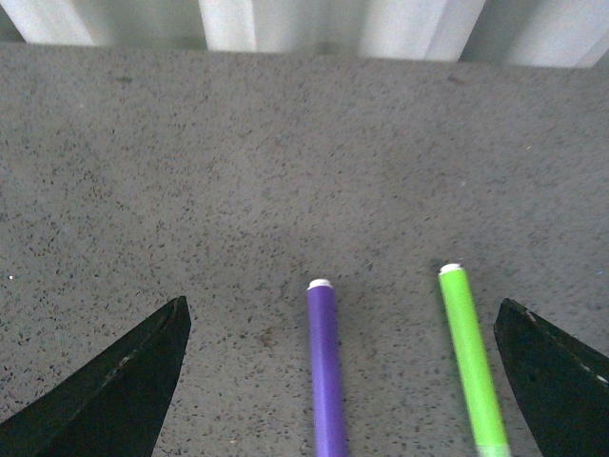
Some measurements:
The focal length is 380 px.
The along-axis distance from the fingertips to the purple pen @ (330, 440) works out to 3.1 centimeters.
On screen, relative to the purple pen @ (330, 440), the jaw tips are higher.
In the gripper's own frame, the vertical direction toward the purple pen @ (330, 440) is down.
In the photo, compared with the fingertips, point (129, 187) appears higher.
